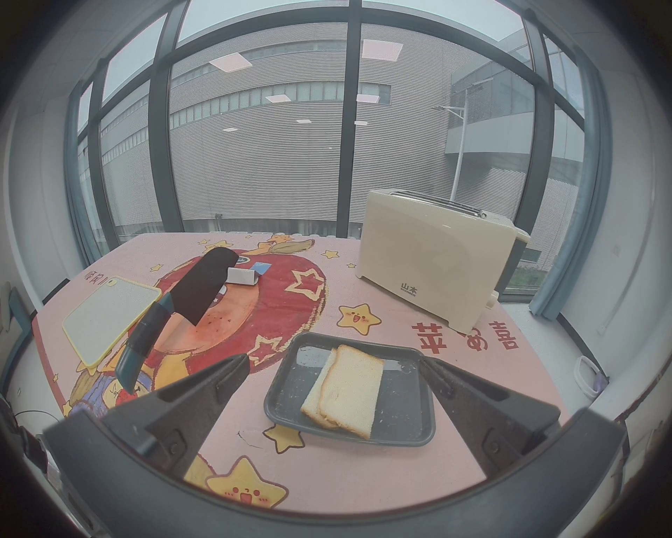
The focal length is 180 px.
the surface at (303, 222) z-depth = 127 cm
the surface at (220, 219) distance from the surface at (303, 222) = 70 cm
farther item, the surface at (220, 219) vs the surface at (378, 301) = the surface at (220, 219)
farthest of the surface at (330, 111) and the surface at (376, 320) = the surface at (330, 111)
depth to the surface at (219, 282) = 29 cm
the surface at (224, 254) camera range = 30 cm
